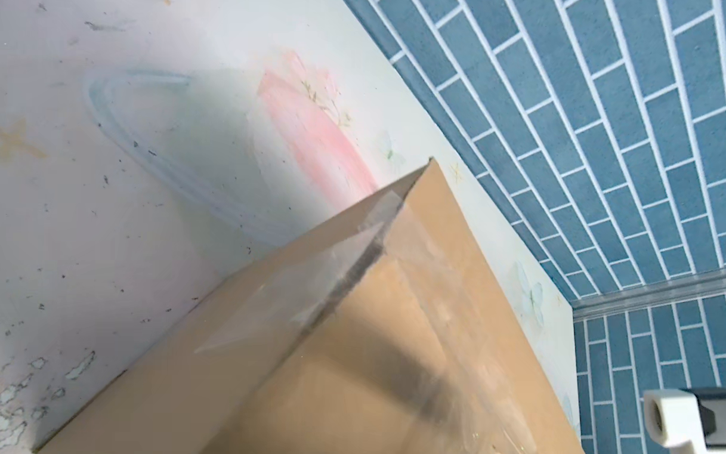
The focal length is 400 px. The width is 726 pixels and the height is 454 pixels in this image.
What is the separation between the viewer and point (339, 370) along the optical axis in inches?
3.62

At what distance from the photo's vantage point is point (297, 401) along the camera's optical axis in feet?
0.274

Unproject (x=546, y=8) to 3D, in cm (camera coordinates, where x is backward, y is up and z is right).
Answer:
(-48.1, 21.8, 20.3)

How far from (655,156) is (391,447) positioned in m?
0.647

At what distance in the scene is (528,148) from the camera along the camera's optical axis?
2.016ft

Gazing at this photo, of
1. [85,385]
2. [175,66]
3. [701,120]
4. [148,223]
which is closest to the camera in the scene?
[85,385]

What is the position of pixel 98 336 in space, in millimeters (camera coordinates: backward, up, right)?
(-209, -54, -136)

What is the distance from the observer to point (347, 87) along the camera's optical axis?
443mm

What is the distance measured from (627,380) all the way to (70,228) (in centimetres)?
89.6

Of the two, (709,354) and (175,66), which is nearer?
(175,66)

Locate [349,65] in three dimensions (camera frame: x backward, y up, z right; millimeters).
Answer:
(-456, 150, -13)

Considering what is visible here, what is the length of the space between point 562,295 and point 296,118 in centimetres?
67.2

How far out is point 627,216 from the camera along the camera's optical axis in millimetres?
669

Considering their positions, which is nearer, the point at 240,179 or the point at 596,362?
the point at 240,179

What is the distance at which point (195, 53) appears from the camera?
0.318m

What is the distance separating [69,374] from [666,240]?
2.757ft

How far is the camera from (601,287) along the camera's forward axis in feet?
2.698

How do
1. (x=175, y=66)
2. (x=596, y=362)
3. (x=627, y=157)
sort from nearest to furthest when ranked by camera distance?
(x=175, y=66) → (x=627, y=157) → (x=596, y=362)

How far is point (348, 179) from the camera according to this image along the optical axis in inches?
15.71

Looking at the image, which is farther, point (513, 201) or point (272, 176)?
point (513, 201)

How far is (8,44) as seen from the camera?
0.234m

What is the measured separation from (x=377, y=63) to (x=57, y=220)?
14.63 inches

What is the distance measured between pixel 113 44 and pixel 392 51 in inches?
13.91
